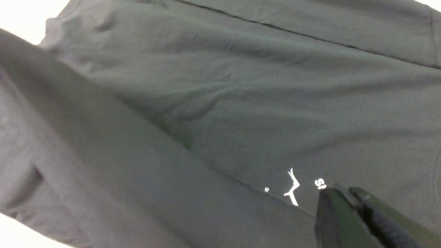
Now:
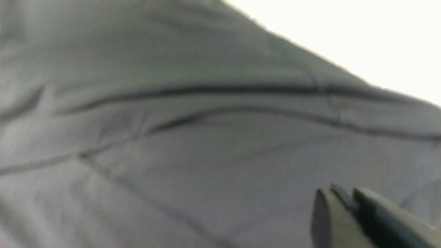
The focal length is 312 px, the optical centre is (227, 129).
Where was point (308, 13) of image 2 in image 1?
out of view
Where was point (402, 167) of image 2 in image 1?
out of view
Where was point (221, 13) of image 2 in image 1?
out of view
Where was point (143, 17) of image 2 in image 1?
out of view
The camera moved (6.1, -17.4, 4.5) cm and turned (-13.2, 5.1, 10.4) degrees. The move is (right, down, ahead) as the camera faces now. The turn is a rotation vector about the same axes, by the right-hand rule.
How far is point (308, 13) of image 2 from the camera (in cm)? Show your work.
Same point in image 1: out of view, so can't triangulate
Depth ~ 33.1 cm
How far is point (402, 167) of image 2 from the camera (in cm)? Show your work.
Same point in image 1: out of view, so can't triangulate
Depth ~ 29.5 cm
